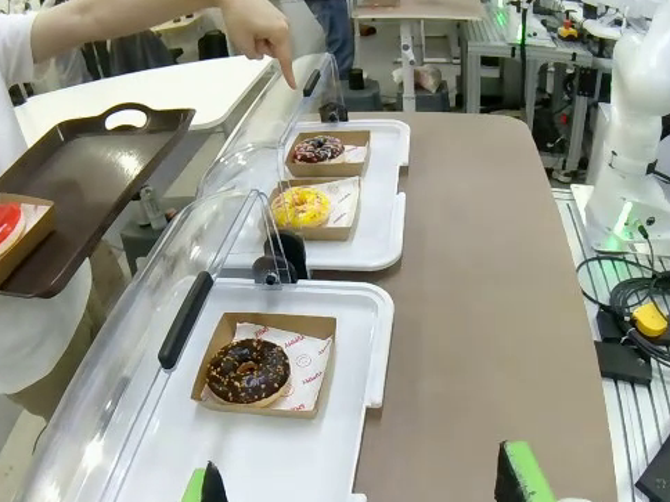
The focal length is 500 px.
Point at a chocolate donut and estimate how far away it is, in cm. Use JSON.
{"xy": [248, 374], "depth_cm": 54.6}
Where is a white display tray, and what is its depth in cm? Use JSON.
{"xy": [374, 246], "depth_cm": 69.9}
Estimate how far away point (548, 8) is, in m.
2.325
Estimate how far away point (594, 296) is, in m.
0.794
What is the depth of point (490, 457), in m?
0.474
